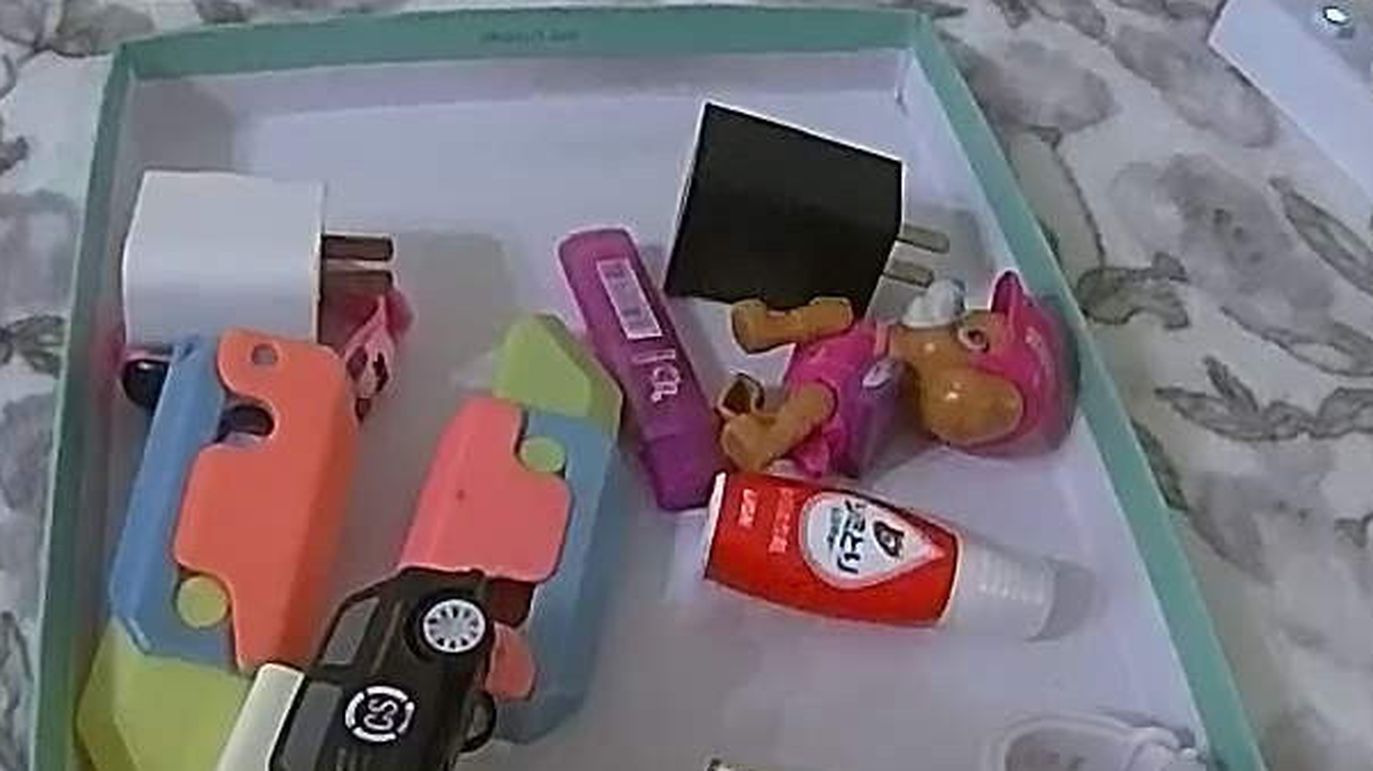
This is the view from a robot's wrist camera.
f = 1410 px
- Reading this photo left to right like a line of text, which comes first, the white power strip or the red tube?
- The red tube.
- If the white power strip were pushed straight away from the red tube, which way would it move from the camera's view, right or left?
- Right.
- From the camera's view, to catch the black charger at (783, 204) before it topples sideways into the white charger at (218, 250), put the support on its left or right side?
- Left.
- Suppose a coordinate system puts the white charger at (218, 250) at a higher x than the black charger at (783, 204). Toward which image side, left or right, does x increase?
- Left.
